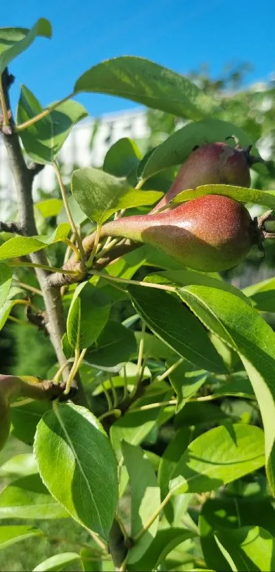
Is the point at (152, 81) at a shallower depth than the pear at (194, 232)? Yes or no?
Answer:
No
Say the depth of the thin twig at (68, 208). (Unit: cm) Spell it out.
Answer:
Thirty-nine centimetres
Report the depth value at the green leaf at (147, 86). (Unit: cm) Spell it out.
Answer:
Forty centimetres
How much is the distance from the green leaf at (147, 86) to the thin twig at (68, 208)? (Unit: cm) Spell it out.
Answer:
Seven centimetres
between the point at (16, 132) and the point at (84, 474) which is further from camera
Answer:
The point at (16, 132)
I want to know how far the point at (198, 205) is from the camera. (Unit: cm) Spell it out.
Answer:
Thirty-four centimetres
